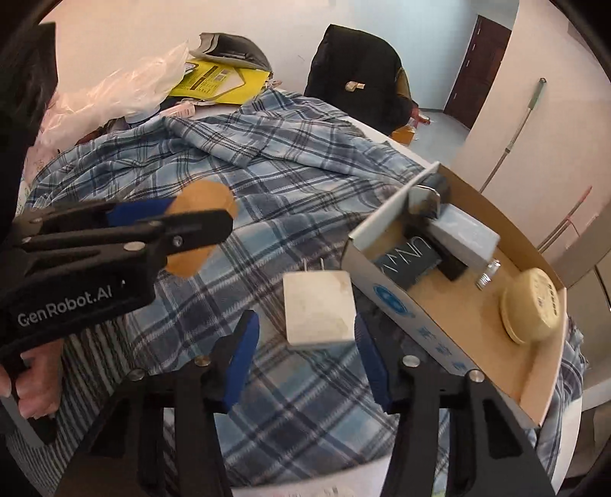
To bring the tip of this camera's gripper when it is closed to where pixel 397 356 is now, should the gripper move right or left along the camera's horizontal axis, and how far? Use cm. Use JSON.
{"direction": "right", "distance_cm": 3.4}

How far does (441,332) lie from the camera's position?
0.124m

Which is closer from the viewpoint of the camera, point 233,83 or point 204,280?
point 204,280

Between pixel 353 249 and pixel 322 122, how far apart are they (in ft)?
0.745

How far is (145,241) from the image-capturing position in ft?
0.235

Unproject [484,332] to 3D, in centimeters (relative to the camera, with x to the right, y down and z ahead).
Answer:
(16.8, 7.2, 16.2)

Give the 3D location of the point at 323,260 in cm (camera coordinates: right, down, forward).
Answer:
(1.5, 0.4, 18.8)

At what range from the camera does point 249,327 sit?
10.1 cm

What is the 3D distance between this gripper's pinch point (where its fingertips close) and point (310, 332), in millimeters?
11

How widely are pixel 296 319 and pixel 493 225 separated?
0.253 metres

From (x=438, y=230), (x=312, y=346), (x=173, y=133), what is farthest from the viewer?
(x=173, y=133)

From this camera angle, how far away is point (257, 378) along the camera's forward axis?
0.437 ft

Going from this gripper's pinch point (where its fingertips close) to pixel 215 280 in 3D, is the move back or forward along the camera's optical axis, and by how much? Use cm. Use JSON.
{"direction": "forward", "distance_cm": 3.7}

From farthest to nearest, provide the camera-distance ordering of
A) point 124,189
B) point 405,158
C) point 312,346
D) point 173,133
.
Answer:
point 405,158 > point 173,133 > point 124,189 > point 312,346

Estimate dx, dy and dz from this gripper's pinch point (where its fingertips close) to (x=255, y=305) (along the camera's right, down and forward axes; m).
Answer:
(-0.036, -0.001, 0.032)

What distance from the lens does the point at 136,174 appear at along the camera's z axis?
0.222 meters

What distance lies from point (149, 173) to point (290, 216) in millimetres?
186

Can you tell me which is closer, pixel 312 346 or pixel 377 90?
pixel 312 346

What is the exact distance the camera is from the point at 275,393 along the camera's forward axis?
130 millimetres

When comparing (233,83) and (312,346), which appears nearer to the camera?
(312,346)

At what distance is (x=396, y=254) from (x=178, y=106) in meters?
0.390

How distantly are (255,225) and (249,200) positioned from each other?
3.2cm

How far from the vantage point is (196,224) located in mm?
100

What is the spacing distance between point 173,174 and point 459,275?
0.310m

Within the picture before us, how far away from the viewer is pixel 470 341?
0.158 metres

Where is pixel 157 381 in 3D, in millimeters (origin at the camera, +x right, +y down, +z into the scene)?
(-52, 44, 62)

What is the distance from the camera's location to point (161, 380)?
63 millimetres
